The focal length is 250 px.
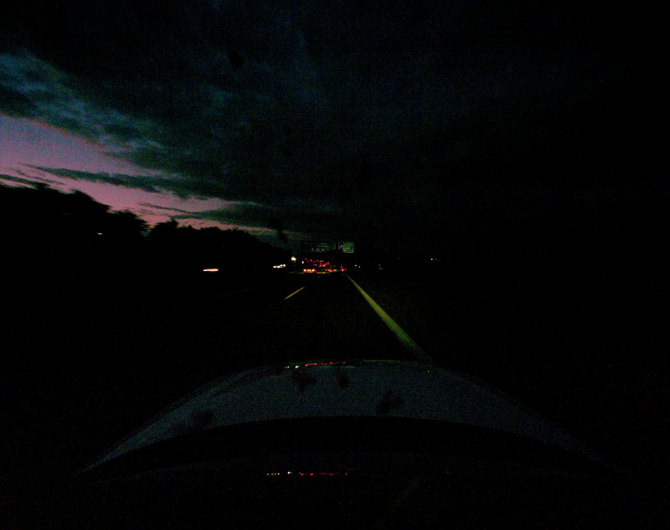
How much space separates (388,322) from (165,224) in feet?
219

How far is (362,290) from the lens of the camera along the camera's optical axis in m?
15.2

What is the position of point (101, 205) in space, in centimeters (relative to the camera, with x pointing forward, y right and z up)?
(3674, -3486, 840)

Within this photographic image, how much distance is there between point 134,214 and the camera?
43101 mm

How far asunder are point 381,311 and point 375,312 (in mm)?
295

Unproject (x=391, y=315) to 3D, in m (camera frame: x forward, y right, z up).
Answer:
(7.56, 1.58, -1.53)

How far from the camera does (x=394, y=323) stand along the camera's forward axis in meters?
6.48

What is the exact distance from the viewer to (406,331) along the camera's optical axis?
5.70 meters

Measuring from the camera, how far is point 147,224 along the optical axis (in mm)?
44352

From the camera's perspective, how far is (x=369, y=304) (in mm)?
9547

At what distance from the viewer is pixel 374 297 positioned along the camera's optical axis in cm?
1181

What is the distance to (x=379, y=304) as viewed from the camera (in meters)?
9.57

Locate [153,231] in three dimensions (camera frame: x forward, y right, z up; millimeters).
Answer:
(56495, -42029, 7117)

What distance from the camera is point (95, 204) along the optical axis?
3609 centimetres
